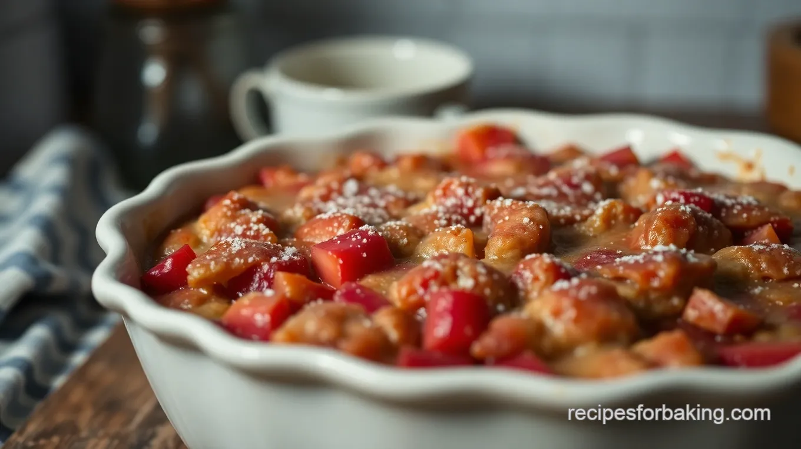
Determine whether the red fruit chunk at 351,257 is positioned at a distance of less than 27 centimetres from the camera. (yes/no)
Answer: No
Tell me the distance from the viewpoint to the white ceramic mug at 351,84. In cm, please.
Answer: Approximately 75.6 centimetres
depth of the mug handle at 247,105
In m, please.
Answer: Approximately 0.708 metres
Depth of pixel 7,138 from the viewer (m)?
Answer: Approximately 0.781 metres
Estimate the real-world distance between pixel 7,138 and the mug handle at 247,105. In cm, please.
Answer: Approximately 16.0 centimetres
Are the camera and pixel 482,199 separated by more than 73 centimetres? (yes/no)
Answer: No
